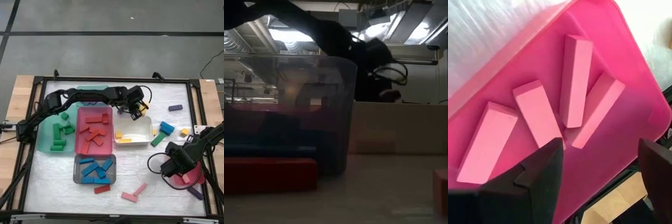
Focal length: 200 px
the pink tray located at 632,87 target offset from the fingertips (metres; use signs: + is right and down and forward):
[0.03, -0.01, 0.08]
